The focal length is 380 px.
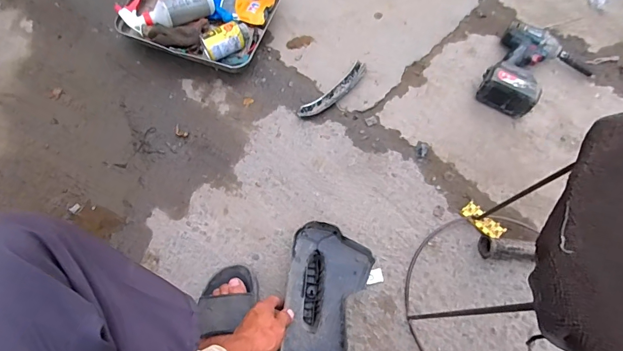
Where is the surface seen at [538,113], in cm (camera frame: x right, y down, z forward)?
(51.1, -14.1, 90.7)

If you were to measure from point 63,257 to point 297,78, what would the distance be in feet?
2.24

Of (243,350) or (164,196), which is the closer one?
(243,350)

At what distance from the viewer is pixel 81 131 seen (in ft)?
2.86

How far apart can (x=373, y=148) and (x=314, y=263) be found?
289 millimetres

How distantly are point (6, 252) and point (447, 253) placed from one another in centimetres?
71.4

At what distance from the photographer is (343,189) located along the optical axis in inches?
32.34

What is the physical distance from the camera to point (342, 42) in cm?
96.0

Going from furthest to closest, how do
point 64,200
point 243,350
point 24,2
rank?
point 24,2, point 64,200, point 243,350

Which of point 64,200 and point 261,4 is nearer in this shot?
point 64,200

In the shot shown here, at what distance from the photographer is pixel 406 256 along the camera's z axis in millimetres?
776

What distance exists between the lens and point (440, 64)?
37.81 inches

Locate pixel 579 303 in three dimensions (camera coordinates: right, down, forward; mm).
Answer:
(214, 103, 330)

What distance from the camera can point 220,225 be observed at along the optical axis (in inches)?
30.79

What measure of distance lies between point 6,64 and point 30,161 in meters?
0.30

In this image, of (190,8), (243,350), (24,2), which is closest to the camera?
(243,350)

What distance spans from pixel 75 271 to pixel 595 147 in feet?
1.69

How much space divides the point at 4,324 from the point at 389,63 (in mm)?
881

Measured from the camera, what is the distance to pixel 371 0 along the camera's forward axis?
101.1cm

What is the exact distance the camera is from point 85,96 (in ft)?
2.92

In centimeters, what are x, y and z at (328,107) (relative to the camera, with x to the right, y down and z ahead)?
(3.7, -15.7, 88.6)

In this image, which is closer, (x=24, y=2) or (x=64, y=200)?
(x=64, y=200)

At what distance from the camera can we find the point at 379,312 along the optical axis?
2.404ft
